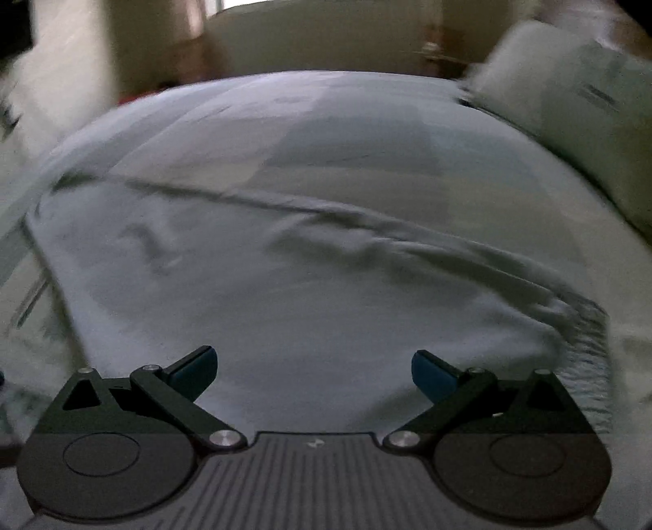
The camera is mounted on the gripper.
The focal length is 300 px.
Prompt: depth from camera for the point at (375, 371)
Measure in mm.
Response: About 183 mm

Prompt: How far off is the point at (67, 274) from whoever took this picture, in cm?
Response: About 26.3 cm

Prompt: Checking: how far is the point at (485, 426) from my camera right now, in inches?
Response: About 2.2 in

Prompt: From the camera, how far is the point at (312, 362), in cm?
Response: About 19.1 cm

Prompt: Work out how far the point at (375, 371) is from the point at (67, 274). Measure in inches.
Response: About 13.8 in

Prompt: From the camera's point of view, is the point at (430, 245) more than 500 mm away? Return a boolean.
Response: False

